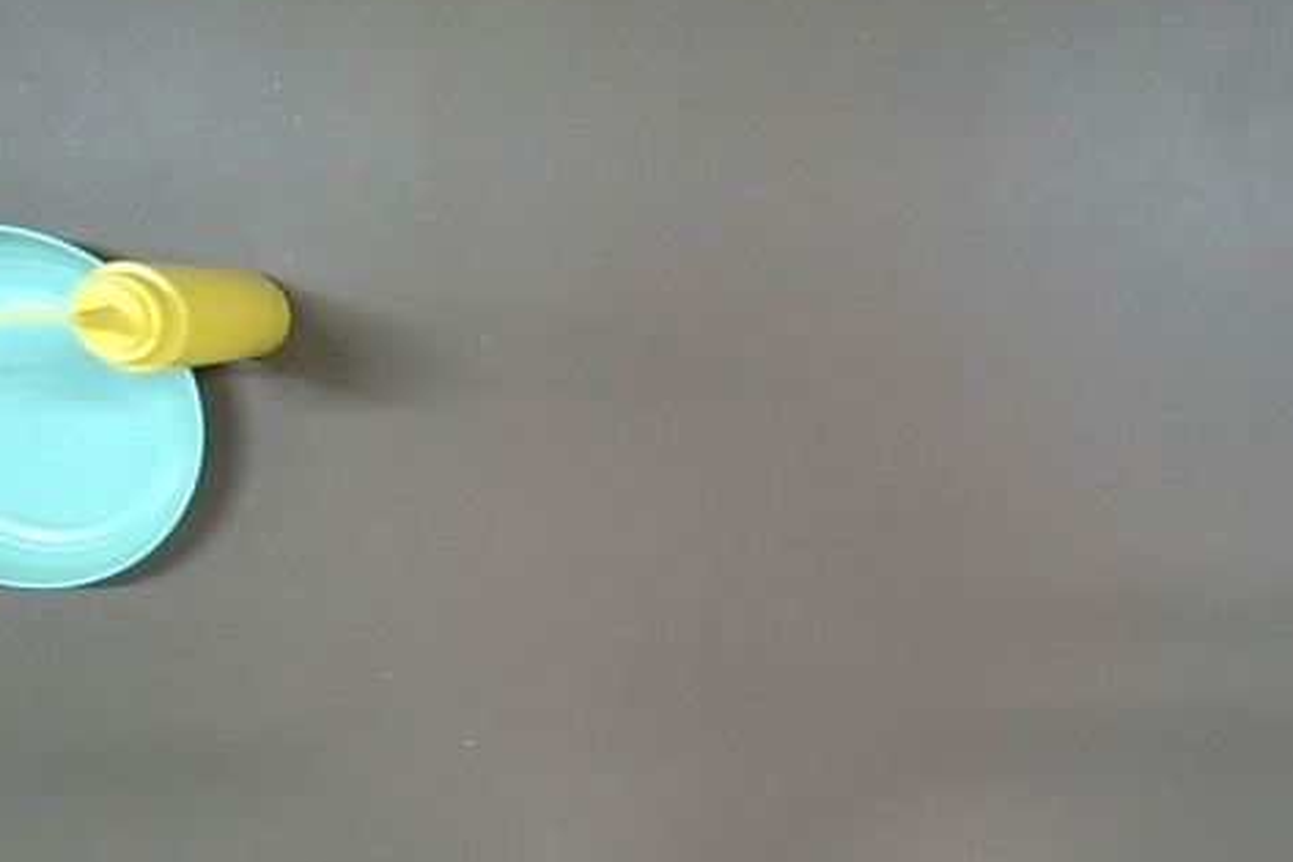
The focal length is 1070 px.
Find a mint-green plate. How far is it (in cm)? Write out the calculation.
Pixel: (42, 465)
Opposite edges: (45, 237), (45, 586)
Span in pixels = 586 - 237 = 349 px
Actual span ≈ 19.3 cm
Distance = focal length × actual span / span in pixels = 1070 × 19.3 / 349 = 59.2 cm
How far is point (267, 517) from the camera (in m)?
0.62
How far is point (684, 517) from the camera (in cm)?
64.1
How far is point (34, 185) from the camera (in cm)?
57.2
